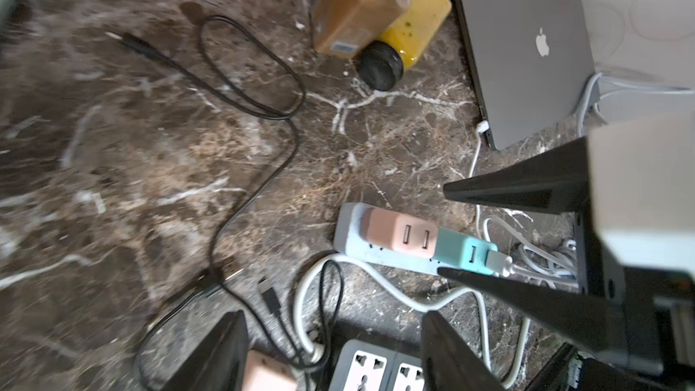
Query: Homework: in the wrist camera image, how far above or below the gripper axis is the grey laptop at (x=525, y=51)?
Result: Up: 0.05 m.
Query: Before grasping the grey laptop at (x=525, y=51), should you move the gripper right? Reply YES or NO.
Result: YES.
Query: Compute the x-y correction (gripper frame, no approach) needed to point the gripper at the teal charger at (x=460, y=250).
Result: Right: 0.10 m, down: 0.06 m.
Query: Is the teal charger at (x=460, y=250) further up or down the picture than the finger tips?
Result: Up.
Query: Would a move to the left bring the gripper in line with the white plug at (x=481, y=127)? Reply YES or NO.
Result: NO.
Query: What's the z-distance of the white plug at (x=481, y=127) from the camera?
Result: 0.33 m.
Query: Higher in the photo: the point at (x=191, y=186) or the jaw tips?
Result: The point at (x=191, y=186).
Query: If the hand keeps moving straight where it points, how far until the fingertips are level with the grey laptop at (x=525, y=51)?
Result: 0.34 m.
